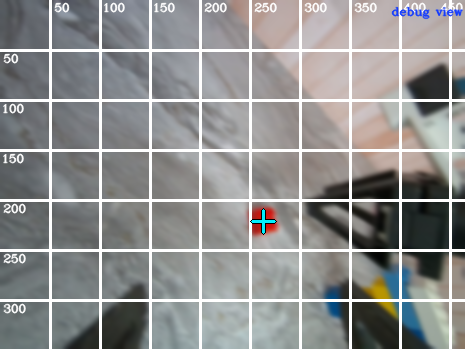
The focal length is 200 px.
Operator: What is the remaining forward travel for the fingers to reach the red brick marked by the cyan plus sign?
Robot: 5.7 in
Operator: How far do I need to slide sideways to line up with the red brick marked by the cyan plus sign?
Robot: 1.0 in to the right
